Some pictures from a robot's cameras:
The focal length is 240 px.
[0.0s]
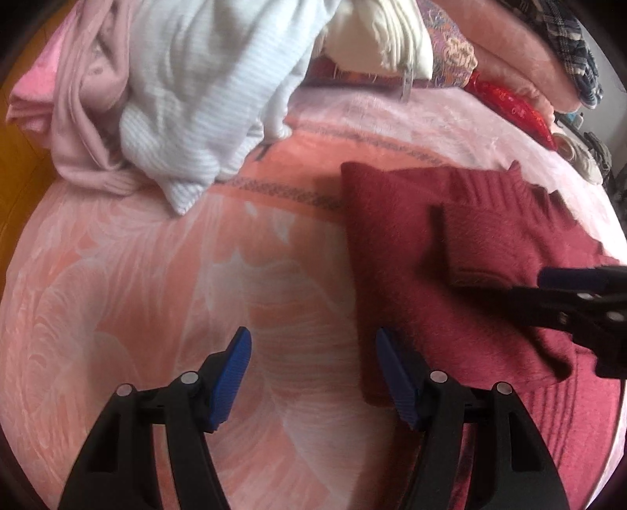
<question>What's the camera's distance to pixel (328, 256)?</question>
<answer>Approximately 17.5 cm</answer>
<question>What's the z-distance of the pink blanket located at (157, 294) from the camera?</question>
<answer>Approximately 16.2 cm</answer>
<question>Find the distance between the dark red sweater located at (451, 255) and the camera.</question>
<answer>Approximately 13.4 cm</answer>
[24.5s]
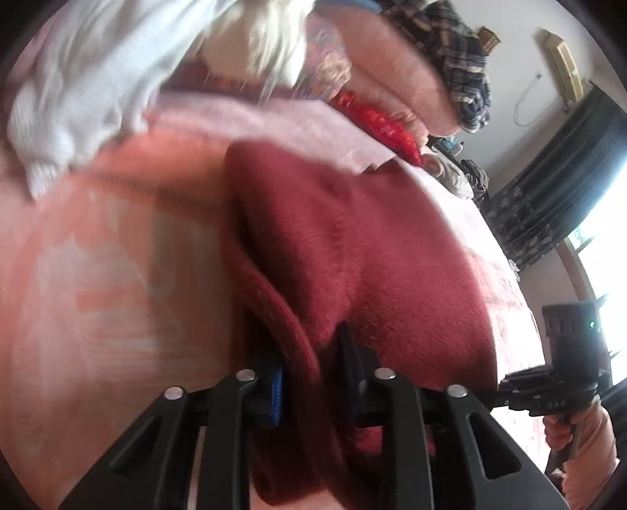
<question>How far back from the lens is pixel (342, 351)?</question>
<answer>Approximately 9.5 cm</answer>
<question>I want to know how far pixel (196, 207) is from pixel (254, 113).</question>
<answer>Approximately 22.6 cm</answer>
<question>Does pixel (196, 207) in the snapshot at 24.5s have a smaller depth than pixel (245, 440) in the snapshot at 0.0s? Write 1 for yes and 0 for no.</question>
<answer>0</answer>
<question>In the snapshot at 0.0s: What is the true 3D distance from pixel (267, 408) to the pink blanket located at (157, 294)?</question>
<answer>Approximately 12.0 cm</answer>
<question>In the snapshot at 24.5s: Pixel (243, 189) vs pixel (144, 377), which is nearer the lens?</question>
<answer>Pixel (144, 377)</answer>
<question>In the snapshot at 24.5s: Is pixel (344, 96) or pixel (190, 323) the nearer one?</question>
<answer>Pixel (190, 323)</answer>
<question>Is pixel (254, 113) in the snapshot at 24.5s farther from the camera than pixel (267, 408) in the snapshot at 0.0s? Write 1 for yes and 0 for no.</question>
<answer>1</answer>
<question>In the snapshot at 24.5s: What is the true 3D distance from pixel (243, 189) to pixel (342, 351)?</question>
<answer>Approximately 10.9 cm</answer>
